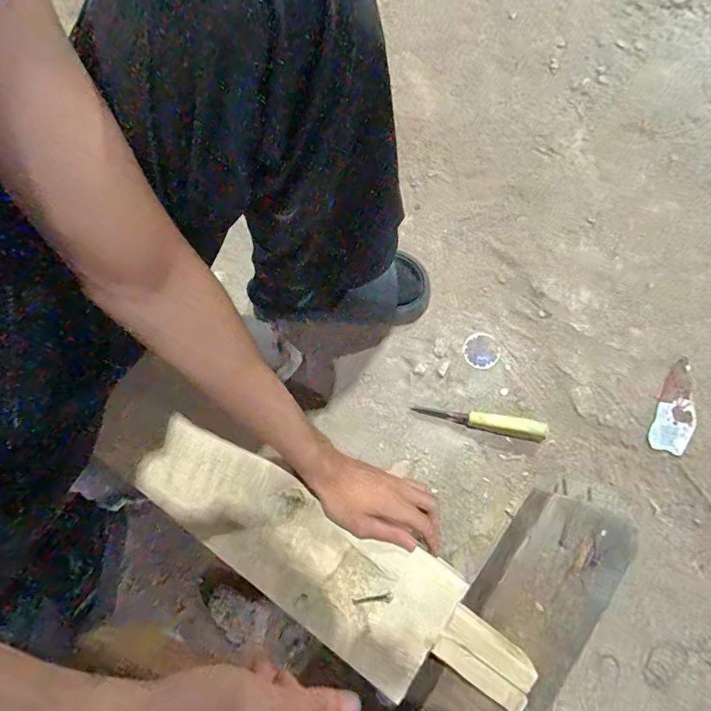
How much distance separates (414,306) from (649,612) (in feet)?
1.682

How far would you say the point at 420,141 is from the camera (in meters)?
0.725

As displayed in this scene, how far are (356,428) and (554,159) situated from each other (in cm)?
53.2

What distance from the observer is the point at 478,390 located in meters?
0.662

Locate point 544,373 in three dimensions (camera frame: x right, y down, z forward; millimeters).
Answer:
(278, 26, 655)

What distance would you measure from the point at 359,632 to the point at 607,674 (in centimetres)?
35.1

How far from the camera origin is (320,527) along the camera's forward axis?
51.0 centimetres

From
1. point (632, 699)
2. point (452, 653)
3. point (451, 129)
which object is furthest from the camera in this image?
point (451, 129)

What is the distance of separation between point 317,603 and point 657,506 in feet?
1.563

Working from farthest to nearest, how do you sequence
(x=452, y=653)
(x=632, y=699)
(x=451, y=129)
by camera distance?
(x=451, y=129)
(x=632, y=699)
(x=452, y=653)

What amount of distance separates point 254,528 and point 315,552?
0.238ft

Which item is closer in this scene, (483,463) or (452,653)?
(452,653)

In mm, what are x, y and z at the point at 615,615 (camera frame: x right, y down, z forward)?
(340, 339, 593)

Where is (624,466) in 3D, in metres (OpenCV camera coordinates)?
(0.375, 0.155, 0.624)

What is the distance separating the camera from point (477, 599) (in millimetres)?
537

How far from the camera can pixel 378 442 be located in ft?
2.131

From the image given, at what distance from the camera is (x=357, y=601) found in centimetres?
49.4

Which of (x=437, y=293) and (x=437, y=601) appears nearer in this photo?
(x=437, y=601)

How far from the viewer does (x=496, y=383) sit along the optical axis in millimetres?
661

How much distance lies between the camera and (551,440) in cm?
63.6

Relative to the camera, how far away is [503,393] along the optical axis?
25.89 inches

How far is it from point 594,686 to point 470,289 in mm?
549

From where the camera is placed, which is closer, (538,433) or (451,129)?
(538,433)
